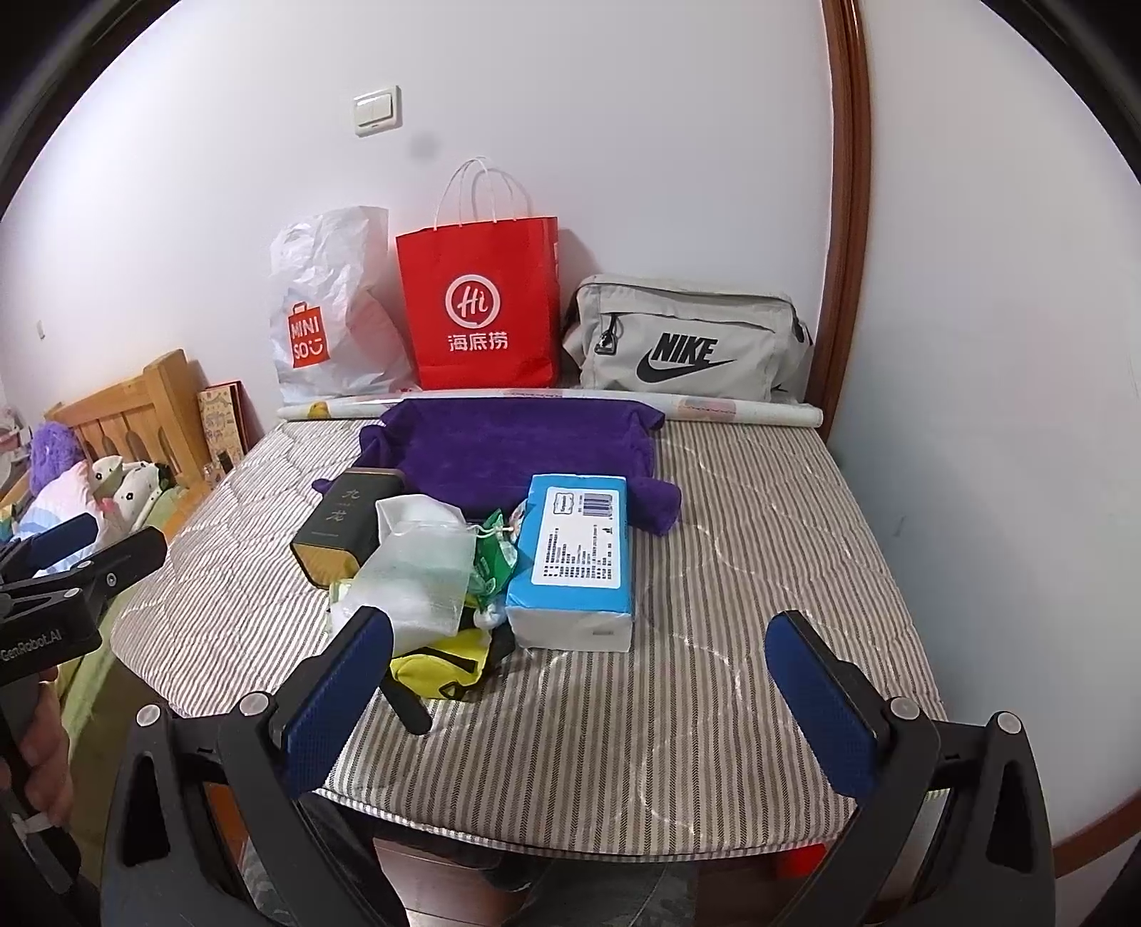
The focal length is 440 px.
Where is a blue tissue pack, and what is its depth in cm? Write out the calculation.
Position in the image: (572, 590)
Endpoints: (519, 560), (632, 565)
Apparent size = sqrt((632 - 519)^2 + (565 - 560)^2) = 113 px
Real size: about 8.5 cm
Depth = focal length * real size / apparent size = 440 * 8.5 / 113 = 33.1 cm
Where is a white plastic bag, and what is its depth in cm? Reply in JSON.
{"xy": [334, 339], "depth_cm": 57.3}
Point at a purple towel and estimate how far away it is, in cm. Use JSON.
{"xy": [473, 455], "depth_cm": 54.6}
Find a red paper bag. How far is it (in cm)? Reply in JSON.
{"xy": [481, 284], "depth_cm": 58.5}
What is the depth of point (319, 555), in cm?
34.0
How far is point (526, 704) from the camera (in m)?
0.294
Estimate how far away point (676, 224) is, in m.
0.621
